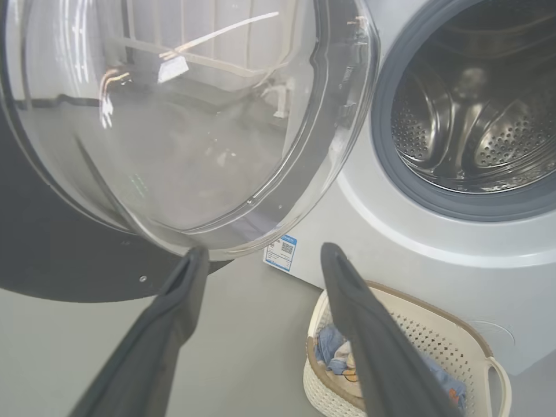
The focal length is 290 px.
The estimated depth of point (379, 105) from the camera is 420 mm.
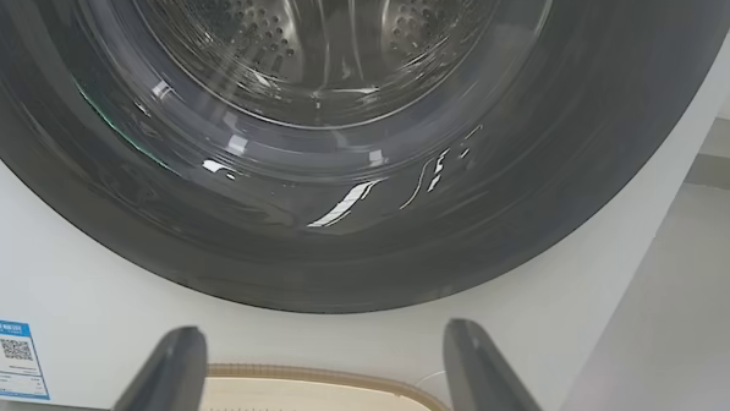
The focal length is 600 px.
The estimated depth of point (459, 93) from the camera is 435 mm.
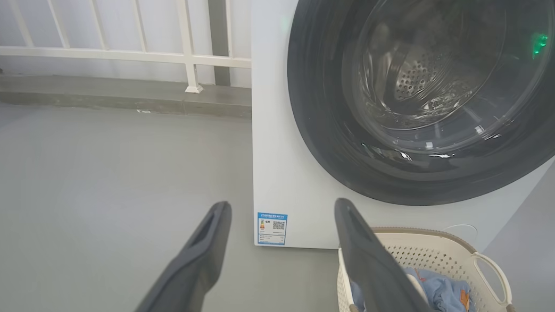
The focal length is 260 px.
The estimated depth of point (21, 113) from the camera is 1175 mm.
